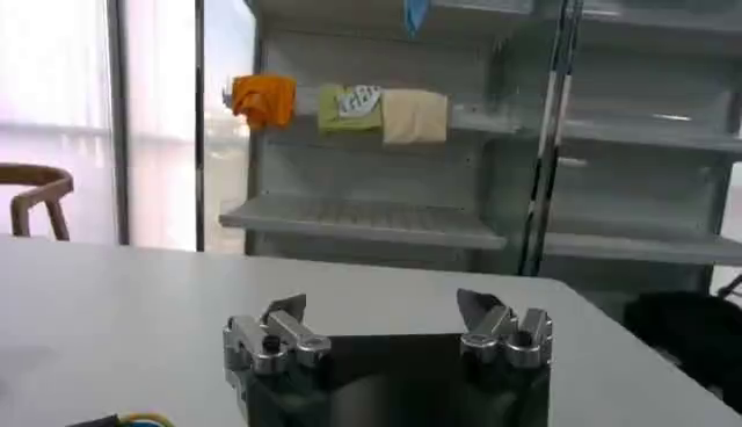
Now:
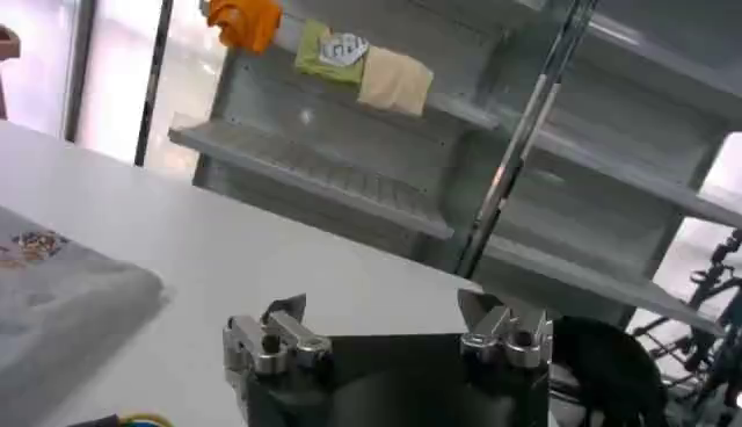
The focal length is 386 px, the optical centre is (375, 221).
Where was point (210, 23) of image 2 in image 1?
[236, 113]
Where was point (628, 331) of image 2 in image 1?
[713, 293]
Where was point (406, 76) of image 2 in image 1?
[423, 107]
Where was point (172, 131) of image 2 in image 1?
[221, 218]
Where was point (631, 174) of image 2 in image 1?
[666, 137]
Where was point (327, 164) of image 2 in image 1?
[366, 208]
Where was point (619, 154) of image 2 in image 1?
[644, 122]
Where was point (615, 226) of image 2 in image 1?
[662, 192]
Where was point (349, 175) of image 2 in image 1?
[390, 213]
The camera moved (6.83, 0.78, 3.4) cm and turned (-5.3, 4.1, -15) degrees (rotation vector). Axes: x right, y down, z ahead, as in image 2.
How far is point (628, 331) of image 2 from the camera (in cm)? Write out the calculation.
In image 1: (713, 293)
Lens distortion: small
Corrected for the turn = (713, 293) rotated by (5.3, -4.1, 15) degrees = (638, 329)
Disparity in x = 638 - 628 = 10 px
Pixels from centre = 638 - 375 = 263 px
Depth = (focal length * move right - pixels from centre * move ahead) / disparity = (386 * 6.83 - 263 * 3.4) / 10 = (2636.38 - 894.2) / 10 = 1742.18 / 10 = 174.2 cm
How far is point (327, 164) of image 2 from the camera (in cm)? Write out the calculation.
In image 1: (366, 208)
Lens distortion: small
Corrected for the turn = (366, 208) rotated by (5.3, -4.1, 15) degrees = (347, 167)
Disparity in x = 347 - 327 = 20 px
Pixels from centre = 347 - 375 = -28 px
Depth = (focal length * move right - pixels from centre * move ahead) / disparity = (386 * 6.83 - (-28) * 3.4) / 20 = (2636.38 - (-95.2)) / 20 = 2731.58 / 20 = 136.6 cm
